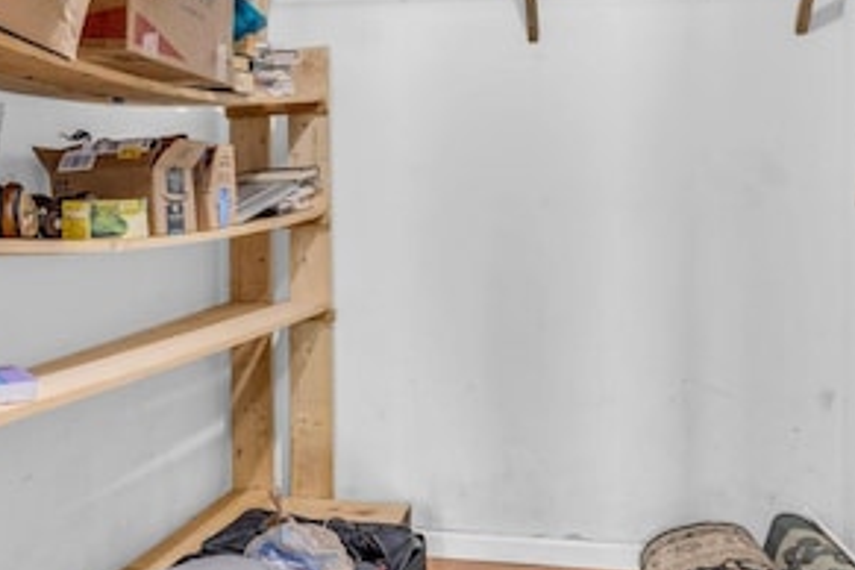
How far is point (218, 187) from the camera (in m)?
1.693
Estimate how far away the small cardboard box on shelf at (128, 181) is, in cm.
145.9
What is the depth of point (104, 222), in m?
1.337
